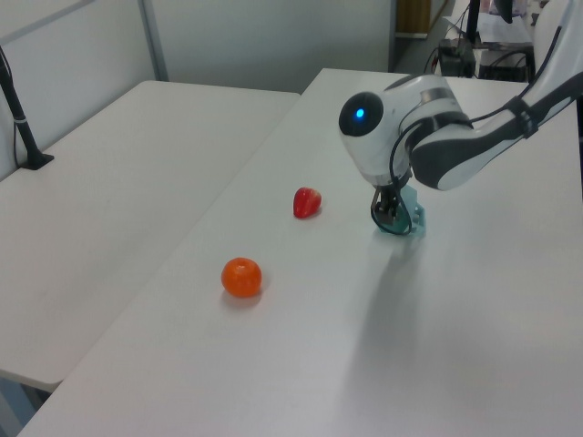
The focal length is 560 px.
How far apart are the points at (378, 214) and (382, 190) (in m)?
0.054
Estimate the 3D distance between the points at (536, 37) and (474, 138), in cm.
16.4
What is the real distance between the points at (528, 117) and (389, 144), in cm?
19.1
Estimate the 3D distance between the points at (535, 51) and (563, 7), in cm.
6.3
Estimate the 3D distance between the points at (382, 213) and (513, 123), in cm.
31.3
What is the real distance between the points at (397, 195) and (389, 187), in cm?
6.3
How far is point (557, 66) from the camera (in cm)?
73.3
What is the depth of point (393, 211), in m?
1.040
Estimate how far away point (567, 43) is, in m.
0.729
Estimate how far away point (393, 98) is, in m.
0.795
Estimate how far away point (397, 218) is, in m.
1.076
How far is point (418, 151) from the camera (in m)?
0.792
